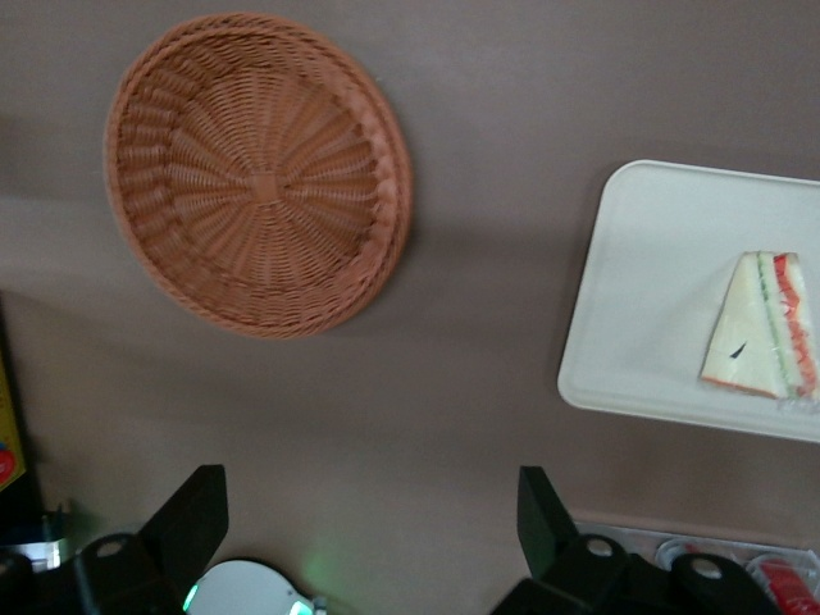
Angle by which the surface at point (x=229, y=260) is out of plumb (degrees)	87 deg
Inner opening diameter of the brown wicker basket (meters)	0.274 m
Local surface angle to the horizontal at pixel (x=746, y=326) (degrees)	1 deg
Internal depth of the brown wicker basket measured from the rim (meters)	0.042 m
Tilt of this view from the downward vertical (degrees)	21 deg
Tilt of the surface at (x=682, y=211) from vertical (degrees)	90 deg
